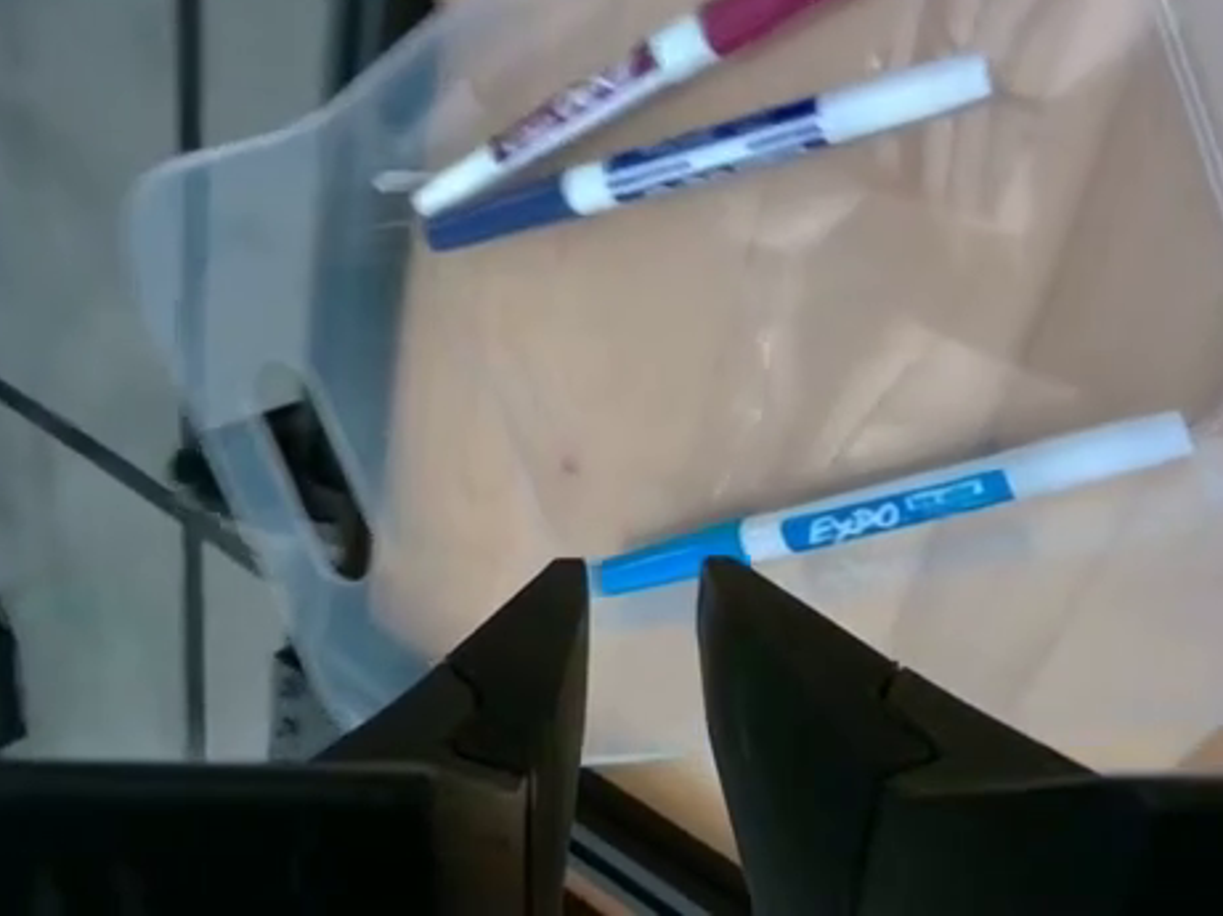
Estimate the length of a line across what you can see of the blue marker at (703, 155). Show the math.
True size ~ 13.5 cm
Opposite edges: (429, 233), (988, 74)
Apparent size = sqrt((988 - 429)**2 + (233 - 74)**2) = 581 px
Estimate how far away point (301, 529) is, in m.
0.204
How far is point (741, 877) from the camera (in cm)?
24.9
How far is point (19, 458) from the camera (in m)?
2.102
